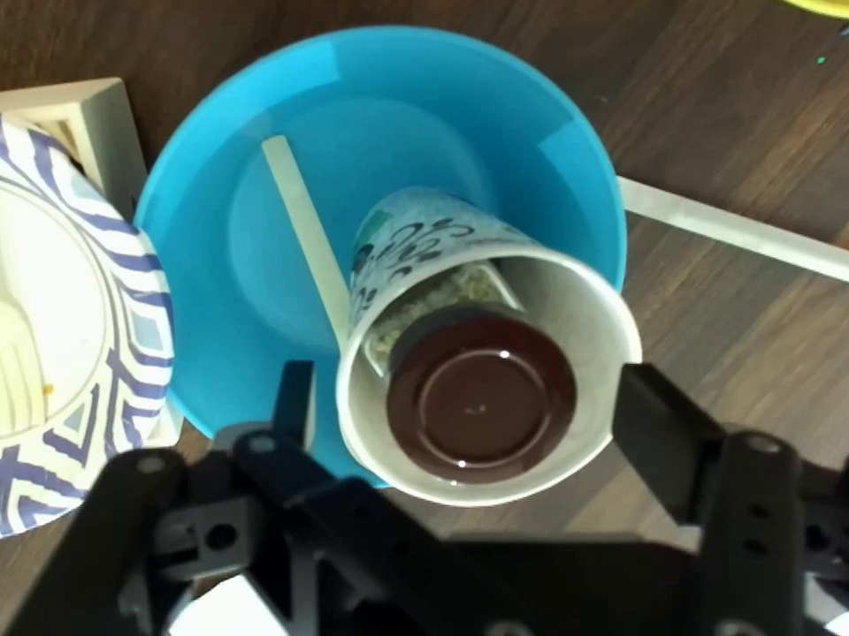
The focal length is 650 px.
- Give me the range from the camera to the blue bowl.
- Somewhere near 25.9 cm.
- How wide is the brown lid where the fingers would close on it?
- Just about 4.3 cm.
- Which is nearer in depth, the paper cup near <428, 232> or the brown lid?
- Pretty sure it's the brown lid.
